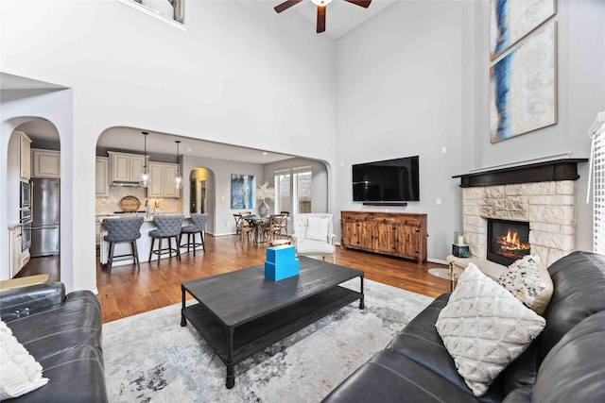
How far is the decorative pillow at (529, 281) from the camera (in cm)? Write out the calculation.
Opposite edges: (508, 266), (549, 301)
Real span ≈ 26.9 cm
Span in the image = √((549 − 508)² + (301 − 266)²) = 54 px
Focal length ≈ 240 px
Distance from the camera = focal length × real span ÷ span in the image = 240 × 26.9 ÷ 54 = 119.6 cm
